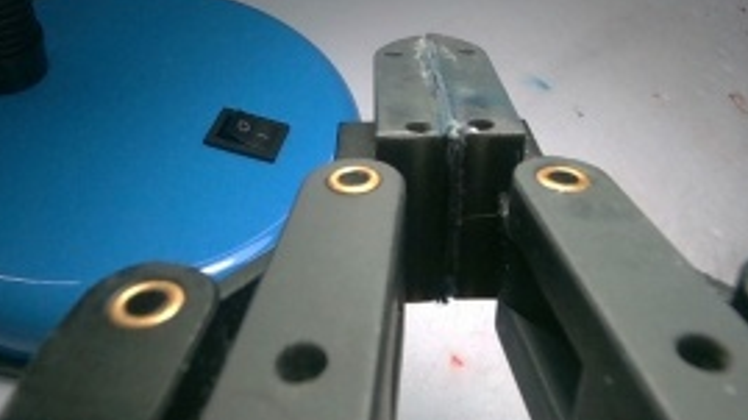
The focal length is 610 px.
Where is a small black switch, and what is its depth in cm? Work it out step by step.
Location: (246, 134)
Endpoints: (214, 125), (281, 143)
Size in pixels = √((281 − 214)² + (143 − 125)²) = 69 px
Actual size ≈ 2.0 cm
Distance from the camera = focal length × actual size ÷ size in pixels = 610 × 2.0 ÷ 69 = 17.7 cm
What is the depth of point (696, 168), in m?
0.25
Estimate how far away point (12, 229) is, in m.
0.14
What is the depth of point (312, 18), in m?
0.27
